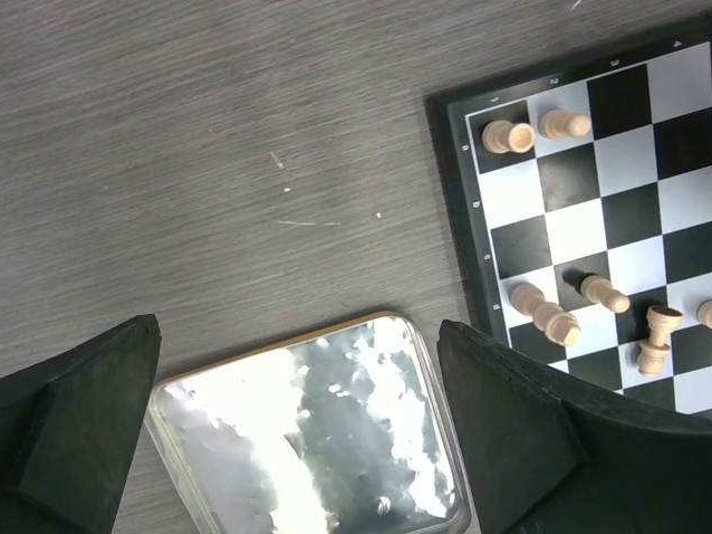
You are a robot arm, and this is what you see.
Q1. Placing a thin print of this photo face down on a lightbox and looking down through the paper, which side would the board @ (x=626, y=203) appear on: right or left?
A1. left

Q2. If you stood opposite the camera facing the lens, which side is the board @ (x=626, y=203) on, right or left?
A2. left

